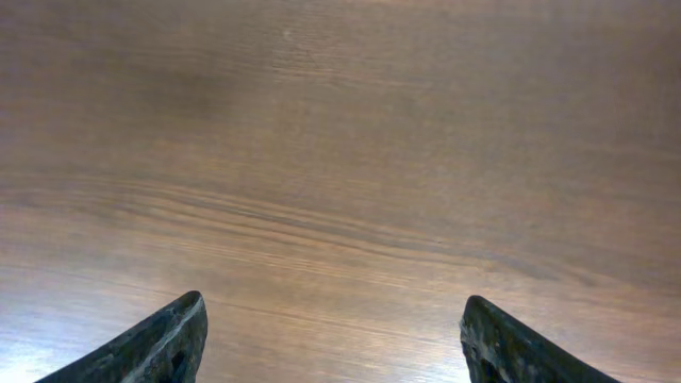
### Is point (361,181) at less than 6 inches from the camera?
Nope

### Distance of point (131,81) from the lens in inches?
~15.0 inches

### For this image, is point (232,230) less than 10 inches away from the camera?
Nope

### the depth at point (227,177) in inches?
~14.1 inches

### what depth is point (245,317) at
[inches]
~13.2 inches

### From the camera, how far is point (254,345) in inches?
~13.0 inches

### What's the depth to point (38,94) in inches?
~15.1 inches

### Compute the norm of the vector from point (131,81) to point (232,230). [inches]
~8.1 inches

